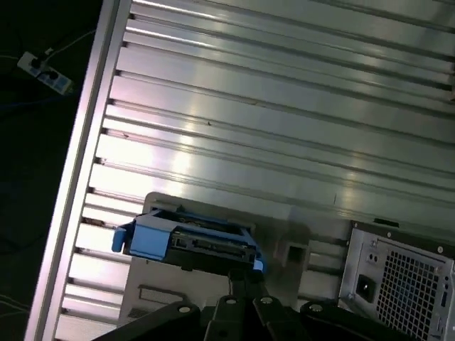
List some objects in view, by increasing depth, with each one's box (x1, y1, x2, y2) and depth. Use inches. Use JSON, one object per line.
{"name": "metal computer case", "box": [340, 222, 455, 341], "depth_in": 10.5}
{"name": "gray metal panel", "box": [117, 257, 230, 325], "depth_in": 14.0}
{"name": "gray metal panel", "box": [26, 0, 455, 340], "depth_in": 15.0}
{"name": "white power strip", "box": [17, 52, 73, 94], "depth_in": 46.2}

